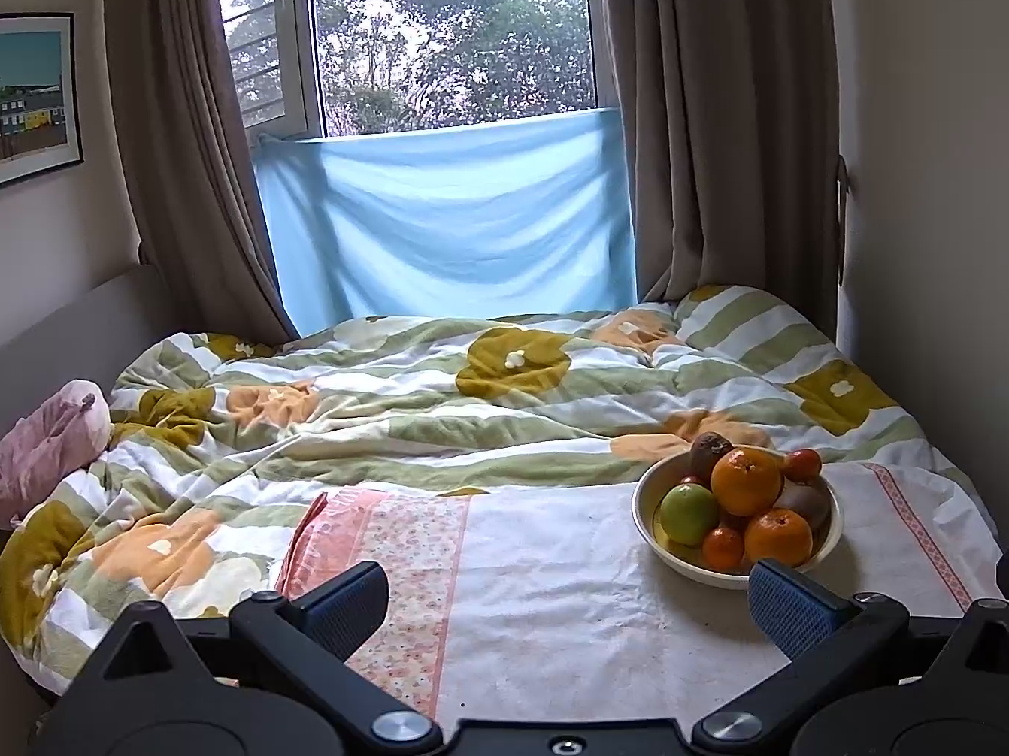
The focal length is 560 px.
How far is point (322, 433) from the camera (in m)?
1.062
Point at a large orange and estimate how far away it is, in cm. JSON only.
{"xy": [745, 481], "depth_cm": 45.8}
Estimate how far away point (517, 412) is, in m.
1.067
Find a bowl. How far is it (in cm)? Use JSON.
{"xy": [644, 491], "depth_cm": 53.2}
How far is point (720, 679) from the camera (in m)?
0.377
